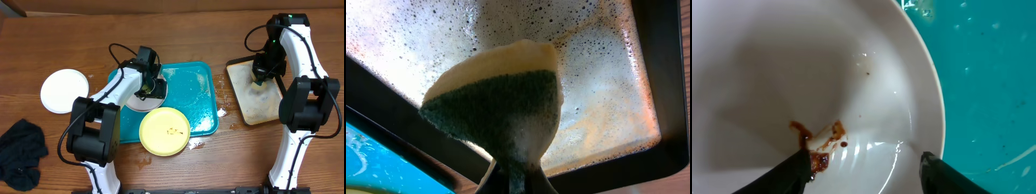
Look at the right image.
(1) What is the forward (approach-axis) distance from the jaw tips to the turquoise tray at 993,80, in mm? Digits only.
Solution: 34
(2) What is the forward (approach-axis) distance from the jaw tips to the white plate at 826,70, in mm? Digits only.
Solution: 17
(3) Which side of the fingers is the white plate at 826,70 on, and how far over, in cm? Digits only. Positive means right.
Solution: -1.9
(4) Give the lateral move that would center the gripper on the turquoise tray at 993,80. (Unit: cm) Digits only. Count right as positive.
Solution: 8.3
